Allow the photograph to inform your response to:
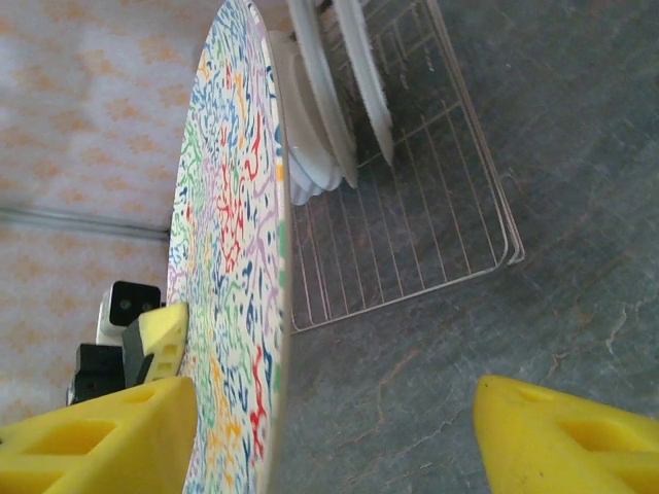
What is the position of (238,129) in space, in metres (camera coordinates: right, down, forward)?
(-0.040, -0.049, 0.171)

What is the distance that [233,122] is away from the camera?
0.18 m

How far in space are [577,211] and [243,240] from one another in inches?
14.05

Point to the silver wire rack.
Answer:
[432,206]

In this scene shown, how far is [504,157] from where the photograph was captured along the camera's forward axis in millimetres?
441

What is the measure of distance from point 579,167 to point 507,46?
16.8 centimetres

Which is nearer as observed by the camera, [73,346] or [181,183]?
[181,183]

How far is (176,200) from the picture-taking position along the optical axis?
296 mm

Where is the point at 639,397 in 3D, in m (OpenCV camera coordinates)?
(0.259, 0.130, 0.337)

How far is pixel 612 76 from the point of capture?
0.38 metres

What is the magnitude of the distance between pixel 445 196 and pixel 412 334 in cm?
17.4

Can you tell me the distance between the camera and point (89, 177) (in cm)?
81.7

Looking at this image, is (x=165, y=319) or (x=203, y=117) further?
(x=165, y=319)

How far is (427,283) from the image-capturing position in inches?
19.23

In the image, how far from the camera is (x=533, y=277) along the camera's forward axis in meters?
0.41

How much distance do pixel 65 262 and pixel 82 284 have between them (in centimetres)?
5.9

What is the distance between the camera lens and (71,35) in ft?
1.83

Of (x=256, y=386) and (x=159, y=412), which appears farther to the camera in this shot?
(x=256, y=386)
